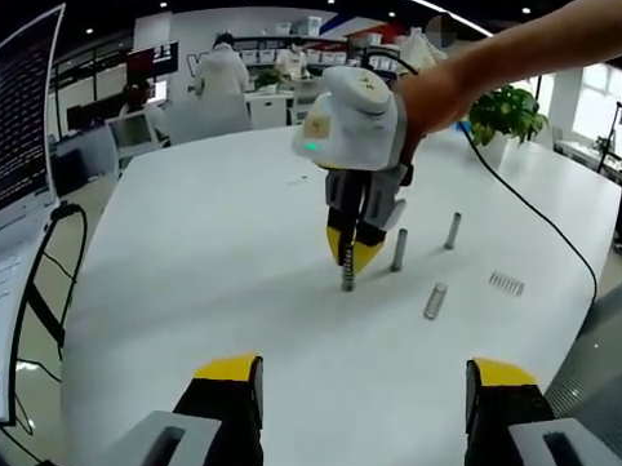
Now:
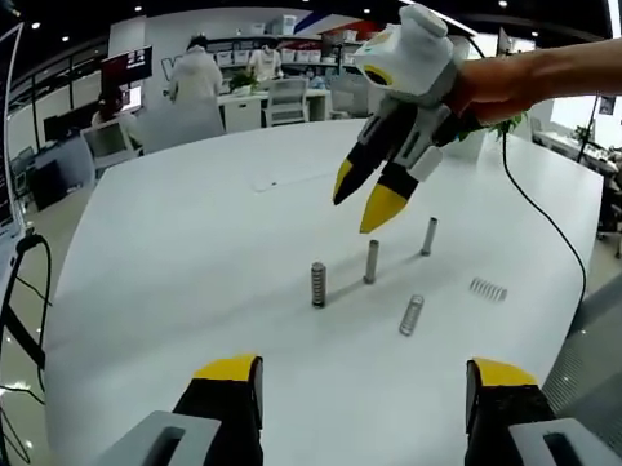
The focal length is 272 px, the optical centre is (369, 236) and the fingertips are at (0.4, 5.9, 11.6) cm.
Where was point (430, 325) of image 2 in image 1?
[453, 312]
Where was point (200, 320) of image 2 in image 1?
[221, 303]
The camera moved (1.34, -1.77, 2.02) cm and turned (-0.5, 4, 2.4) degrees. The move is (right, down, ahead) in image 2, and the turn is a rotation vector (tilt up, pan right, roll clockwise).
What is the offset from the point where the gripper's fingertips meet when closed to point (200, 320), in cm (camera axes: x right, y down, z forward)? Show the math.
Same point in image 1: (221, 303)
Lens distortion: too large to triangulate
Depth by eye ~ 25.4 cm
Right of the camera ~ -19.0 cm
Down from the camera ~ 9.5 cm
From the fingertips = (right, down, depth) - fingertips = (-19.0, 9.5, 25.4) - (0.4, 5.9, 11.6) = (-19.4, 3.6, 13.8) cm
Between the fingers? no
